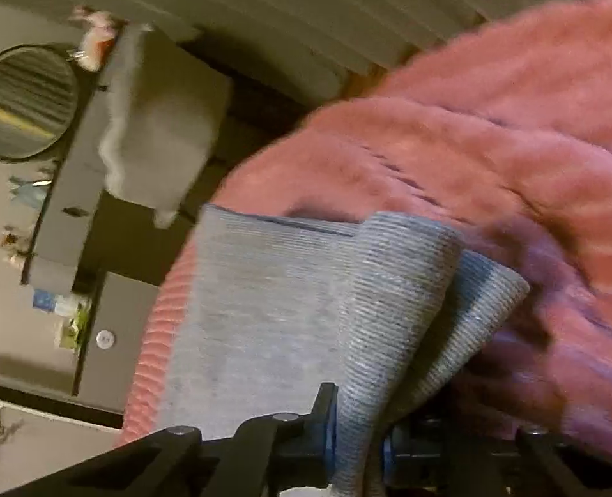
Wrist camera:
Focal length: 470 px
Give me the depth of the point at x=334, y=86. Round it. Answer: It's about 140 cm away.
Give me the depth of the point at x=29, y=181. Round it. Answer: It's about 148 cm away.
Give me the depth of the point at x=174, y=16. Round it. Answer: It's about 126 cm away.
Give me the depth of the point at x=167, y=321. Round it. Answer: It's about 47 cm away.
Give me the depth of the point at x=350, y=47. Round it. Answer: It's about 114 cm away.
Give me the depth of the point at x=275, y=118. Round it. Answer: It's about 160 cm away.
